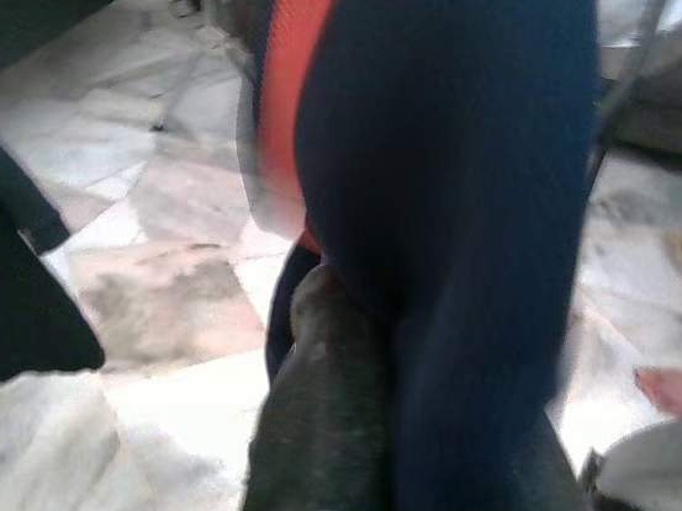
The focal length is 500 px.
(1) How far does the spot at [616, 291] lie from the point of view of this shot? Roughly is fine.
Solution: 111 centimetres.
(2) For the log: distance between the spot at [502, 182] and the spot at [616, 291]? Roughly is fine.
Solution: About 121 centimetres apart.
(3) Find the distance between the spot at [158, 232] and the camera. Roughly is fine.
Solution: 117 centimetres or so.
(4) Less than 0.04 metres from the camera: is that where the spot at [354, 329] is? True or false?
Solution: False
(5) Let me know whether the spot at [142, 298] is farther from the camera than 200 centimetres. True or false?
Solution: False
